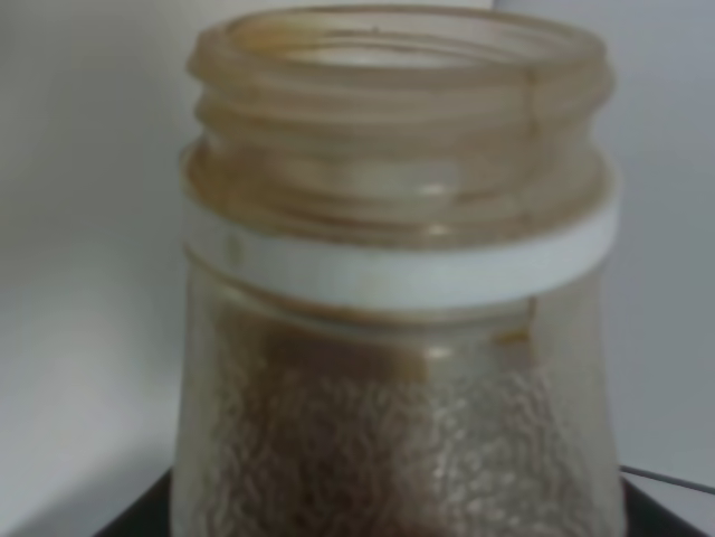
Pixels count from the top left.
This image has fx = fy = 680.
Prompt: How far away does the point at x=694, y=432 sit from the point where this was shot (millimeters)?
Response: Approx. 392 millimeters

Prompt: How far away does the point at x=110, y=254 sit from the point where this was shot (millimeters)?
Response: Approx. 217 millimeters

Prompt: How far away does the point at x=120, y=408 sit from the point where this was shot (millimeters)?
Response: Approx. 229 millimeters

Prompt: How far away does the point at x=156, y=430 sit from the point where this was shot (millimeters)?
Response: Approx. 245 millimeters

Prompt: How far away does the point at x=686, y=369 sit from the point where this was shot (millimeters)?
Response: Approx. 392 millimeters

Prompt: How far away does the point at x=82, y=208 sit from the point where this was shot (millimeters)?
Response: Approx. 207 millimeters

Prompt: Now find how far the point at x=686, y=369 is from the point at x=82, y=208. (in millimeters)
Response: Approx. 336 millimeters

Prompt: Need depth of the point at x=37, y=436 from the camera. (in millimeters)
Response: Approx. 202 millimeters

